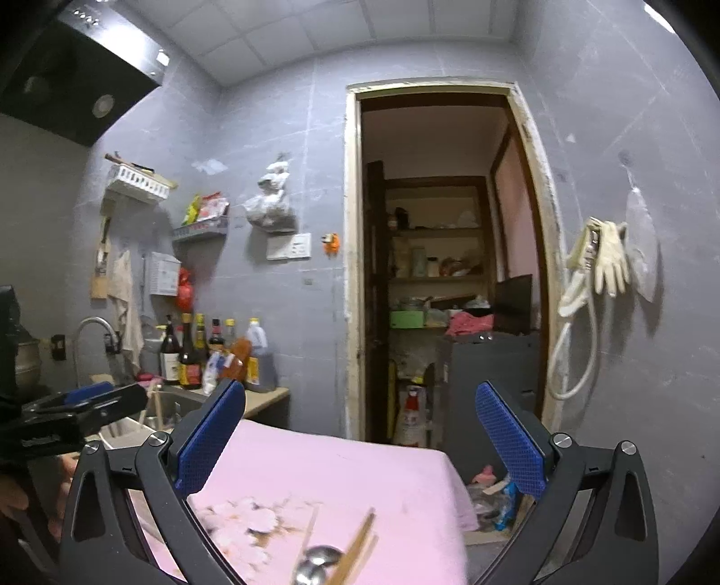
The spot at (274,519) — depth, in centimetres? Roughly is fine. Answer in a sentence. Seen from the camera, the spot at (274,519) lies at a depth of 27 cm.
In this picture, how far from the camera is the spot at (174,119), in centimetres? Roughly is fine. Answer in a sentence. The spot at (174,119) appears at a camera distance of 86 cm.
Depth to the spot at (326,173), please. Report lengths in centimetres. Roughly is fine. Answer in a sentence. The spot at (326,173) sits 94 cm from the camera.
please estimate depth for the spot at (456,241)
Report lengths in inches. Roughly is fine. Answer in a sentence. The estimated depth of the spot at (456,241) from the camera is 83 in.
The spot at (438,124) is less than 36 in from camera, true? No
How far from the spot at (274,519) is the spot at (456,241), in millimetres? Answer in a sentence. The actual distance between the spot at (456,241) and the spot at (274,519) is close to 2185 mm.
